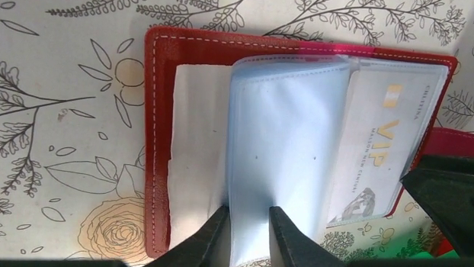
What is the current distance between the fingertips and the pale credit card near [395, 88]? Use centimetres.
About 8.9 centimeters
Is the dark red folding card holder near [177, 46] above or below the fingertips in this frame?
Above
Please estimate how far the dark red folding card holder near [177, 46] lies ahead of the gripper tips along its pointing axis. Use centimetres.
About 2.6 centimeters
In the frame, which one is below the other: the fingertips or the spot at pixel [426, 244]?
The spot at pixel [426, 244]
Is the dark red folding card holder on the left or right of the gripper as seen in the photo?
Left
